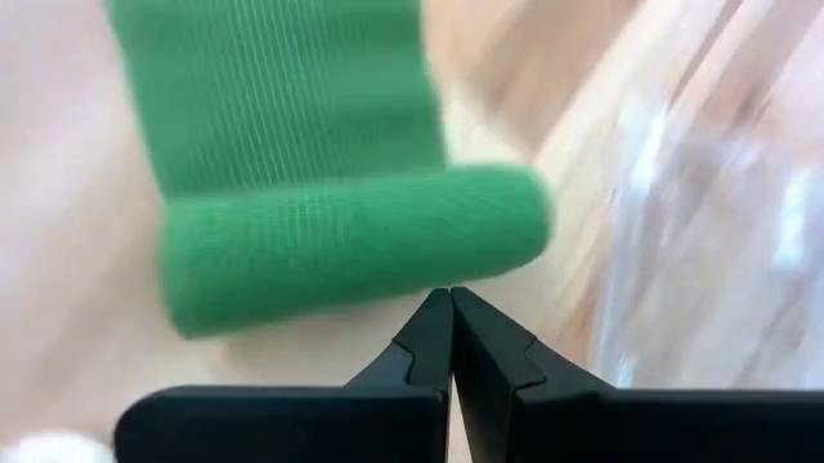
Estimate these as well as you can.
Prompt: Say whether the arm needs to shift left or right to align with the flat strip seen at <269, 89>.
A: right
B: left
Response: B: left

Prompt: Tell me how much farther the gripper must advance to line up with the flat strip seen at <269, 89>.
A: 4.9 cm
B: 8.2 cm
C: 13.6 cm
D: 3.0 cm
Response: A: 4.9 cm

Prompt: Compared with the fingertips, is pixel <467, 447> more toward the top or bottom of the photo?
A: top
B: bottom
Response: B: bottom

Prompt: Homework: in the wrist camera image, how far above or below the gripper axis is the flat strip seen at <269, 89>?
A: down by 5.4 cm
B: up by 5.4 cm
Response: B: up by 5.4 cm

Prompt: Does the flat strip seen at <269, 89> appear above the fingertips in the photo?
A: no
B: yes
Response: B: yes

